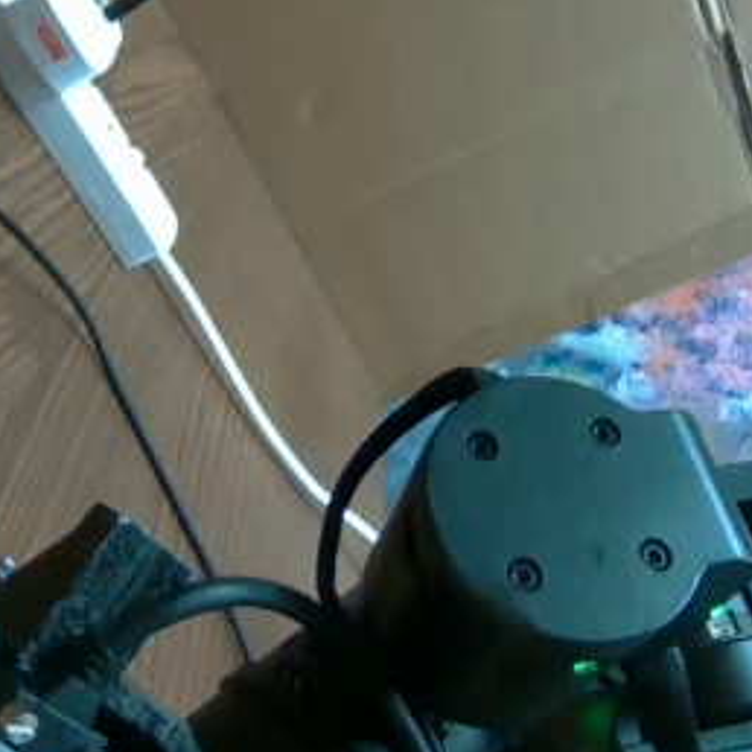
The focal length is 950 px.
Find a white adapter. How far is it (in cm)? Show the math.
Position in the image: (39, 27)
Opposite edges: (13, 98), (118, 28)
Apparent size = √((118 − 13)² + (98 − 28)²) = 126 px
Actual size ≈ 6.3 cm
Distance from the camera = focal length × actual size ÷ apparent size = 950 × 6.3 ÷ 126 = 47.5 cm
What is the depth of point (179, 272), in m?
0.568
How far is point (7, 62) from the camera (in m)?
0.468
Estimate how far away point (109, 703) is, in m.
0.168
